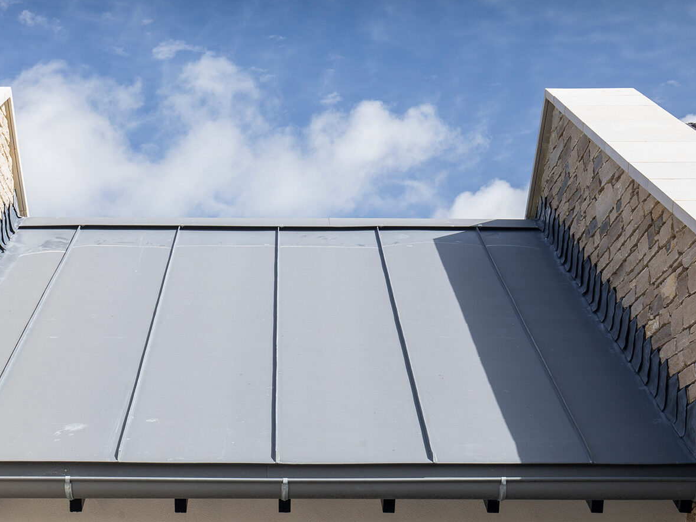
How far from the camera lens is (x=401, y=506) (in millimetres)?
4476

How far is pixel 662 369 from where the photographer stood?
16.3ft

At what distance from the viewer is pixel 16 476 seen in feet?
12.7

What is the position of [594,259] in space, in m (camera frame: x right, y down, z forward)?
(2.03, -0.02, 6.15)

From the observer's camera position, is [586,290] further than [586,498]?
Yes

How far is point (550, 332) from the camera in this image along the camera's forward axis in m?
5.69

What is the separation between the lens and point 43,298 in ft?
18.7

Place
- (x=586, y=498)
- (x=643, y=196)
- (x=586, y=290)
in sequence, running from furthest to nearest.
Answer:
(x=586, y=290)
(x=643, y=196)
(x=586, y=498)

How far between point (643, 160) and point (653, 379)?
1562mm

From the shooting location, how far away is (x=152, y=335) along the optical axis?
17.3 feet

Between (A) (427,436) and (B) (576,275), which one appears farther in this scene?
(B) (576,275)

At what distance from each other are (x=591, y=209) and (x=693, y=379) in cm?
204

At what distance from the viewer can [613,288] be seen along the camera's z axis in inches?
227

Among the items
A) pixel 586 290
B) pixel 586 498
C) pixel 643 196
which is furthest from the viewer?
pixel 586 290

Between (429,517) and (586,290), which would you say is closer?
(429,517)

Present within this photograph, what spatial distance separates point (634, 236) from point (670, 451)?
1.62 metres

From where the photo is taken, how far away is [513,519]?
451 cm

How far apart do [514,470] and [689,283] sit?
63.3 inches

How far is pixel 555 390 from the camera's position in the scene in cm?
500

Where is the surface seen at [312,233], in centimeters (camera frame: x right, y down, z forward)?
(-37, -28, 711)

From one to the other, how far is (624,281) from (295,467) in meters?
2.99

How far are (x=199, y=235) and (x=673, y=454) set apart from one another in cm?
442

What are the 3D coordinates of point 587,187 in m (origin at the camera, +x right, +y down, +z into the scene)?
(2.04, -0.64, 6.35)
